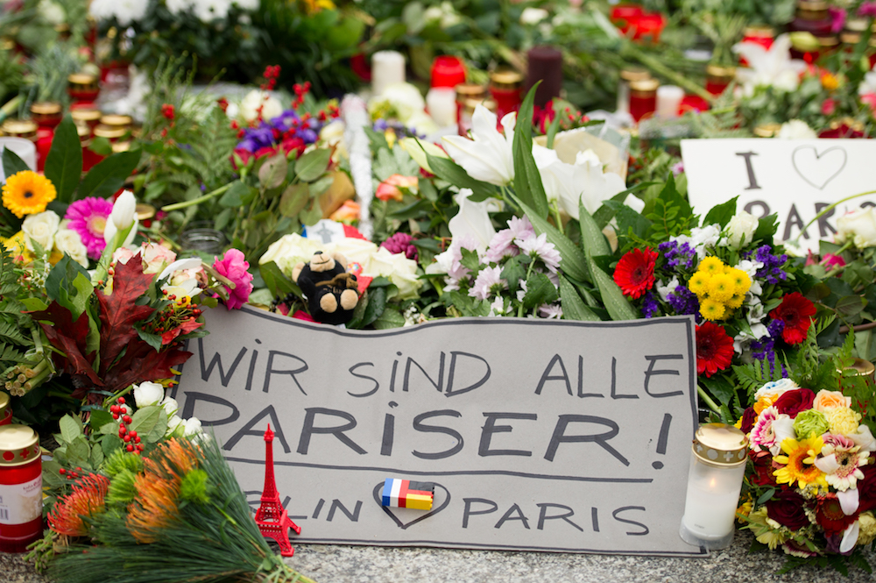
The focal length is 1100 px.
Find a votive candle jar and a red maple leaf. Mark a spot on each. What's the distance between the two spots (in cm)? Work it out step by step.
Votive candle jar: pixel (714, 486), depth ≈ 118.5 cm
Red maple leaf: pixel (122, 309), depth ≈ 127.1 cm
Gap in the image plane ≈ 69.1 cm
Depth gap = 127.1 - 118.5 = 8.6 cm
Straight-line distance = √(gap in the image plane² + depth gap²) = √(69.1² + 8.6²) = 69.6 cm
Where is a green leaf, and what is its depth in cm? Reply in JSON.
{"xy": [527, 162], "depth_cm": 142.3}
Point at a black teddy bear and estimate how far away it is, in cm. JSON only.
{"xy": [328, 287], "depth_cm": 137.5}
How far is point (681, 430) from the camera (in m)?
1.30
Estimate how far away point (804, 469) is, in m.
1.18
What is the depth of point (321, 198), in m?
1.67
